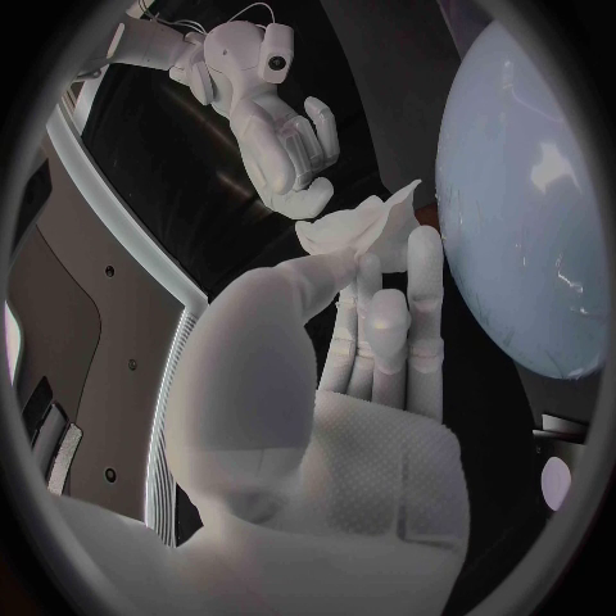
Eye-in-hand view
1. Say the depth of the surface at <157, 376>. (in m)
1.00 metres
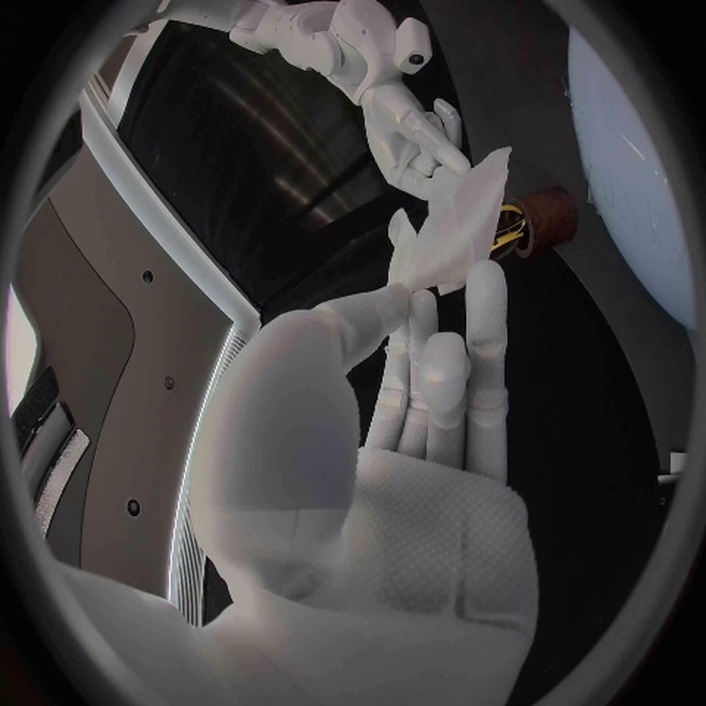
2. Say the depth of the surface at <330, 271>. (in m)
1.20 metres
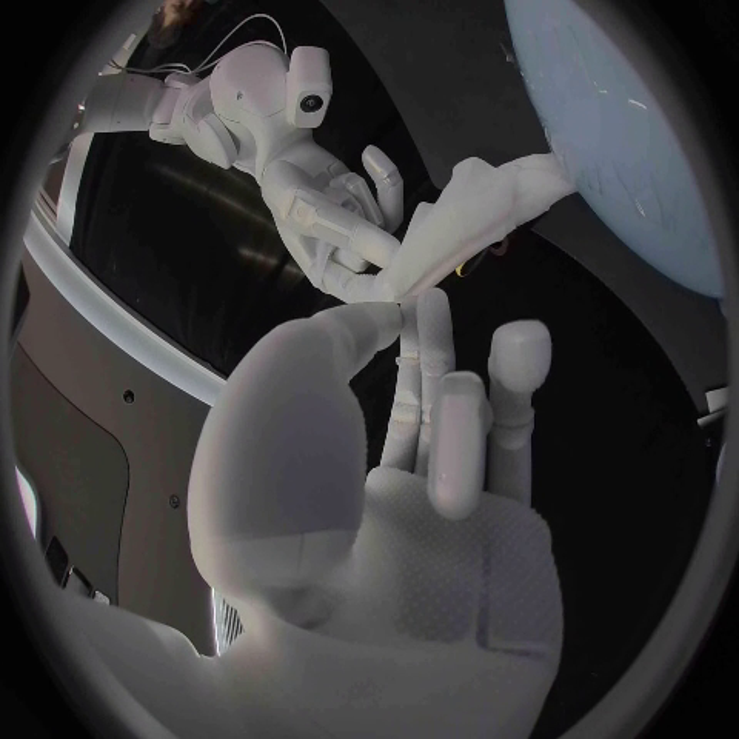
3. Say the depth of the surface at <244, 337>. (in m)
1.22 metres
